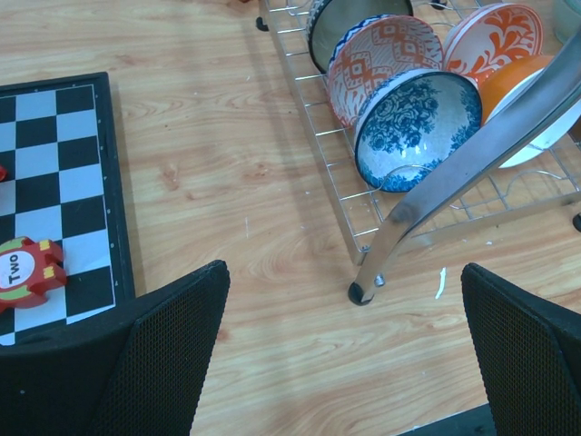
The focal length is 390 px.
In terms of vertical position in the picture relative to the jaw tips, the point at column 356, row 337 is further down.
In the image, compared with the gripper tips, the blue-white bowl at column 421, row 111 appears higher.
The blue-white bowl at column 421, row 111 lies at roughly 371 mm from the camera.
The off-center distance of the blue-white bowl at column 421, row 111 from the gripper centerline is 69 mm to the right.
